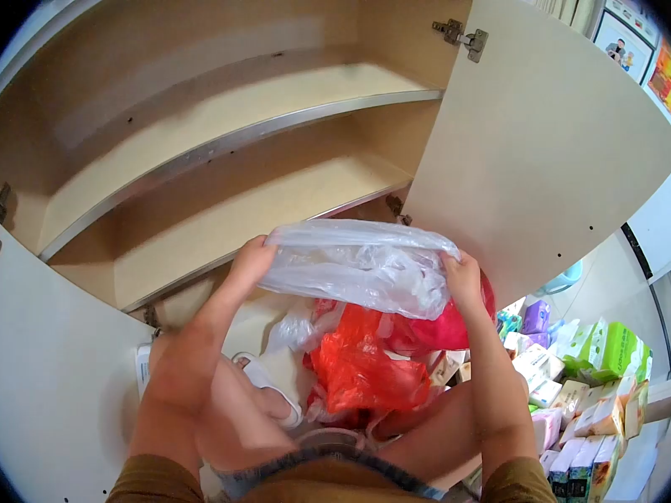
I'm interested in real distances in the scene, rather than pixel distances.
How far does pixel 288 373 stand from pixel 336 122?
0.709 meters

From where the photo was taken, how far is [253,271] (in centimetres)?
36.9

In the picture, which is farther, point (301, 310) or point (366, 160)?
point (301, 310)

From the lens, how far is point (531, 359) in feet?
1.513

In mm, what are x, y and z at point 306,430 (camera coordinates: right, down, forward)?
(-77, 468, 556)

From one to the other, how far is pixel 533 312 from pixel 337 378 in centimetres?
72.4

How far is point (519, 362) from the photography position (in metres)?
0.476

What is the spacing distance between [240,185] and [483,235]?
23.92 inches

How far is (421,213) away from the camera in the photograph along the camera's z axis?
0.608m

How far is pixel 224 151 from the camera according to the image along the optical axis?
61.2 centimetres

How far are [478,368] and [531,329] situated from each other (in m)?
0.557

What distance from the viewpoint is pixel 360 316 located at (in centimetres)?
60.0

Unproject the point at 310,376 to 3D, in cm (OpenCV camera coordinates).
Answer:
(-7.2, 35.2, 66.5)

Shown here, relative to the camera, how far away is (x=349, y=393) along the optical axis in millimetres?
508

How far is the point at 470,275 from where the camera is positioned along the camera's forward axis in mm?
375

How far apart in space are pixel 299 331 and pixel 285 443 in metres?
0.323

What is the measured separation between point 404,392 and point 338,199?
1.547 feet

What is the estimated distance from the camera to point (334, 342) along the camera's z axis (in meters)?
0.567

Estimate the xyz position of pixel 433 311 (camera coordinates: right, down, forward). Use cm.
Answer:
(16.2, 9.9, 39.8)
